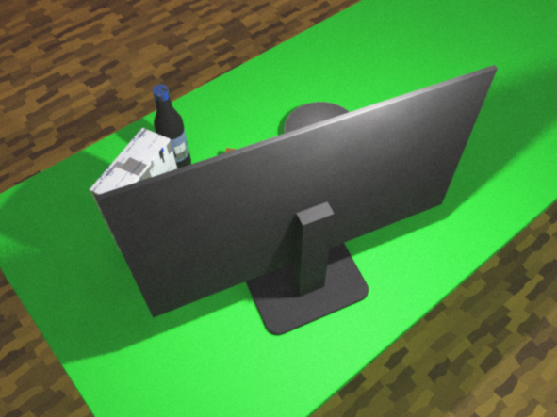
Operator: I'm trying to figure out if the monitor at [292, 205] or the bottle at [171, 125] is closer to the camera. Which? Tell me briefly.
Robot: The monitor is nearer.
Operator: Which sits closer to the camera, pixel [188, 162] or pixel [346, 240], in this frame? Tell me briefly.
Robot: Pixel [346, 240] is closest.
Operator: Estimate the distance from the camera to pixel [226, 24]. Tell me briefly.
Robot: The camera is 278 cm from pixel [226, 24].
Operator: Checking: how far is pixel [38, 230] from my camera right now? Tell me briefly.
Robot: 124 cm.
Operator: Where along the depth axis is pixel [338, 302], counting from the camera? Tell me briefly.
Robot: It's roughly 113 cm from the lens.
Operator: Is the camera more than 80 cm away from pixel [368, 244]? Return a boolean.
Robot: True
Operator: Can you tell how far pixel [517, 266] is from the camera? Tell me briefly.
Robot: 206 cm from the camera.
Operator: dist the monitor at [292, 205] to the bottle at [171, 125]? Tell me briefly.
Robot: Estimated: 41 cm.
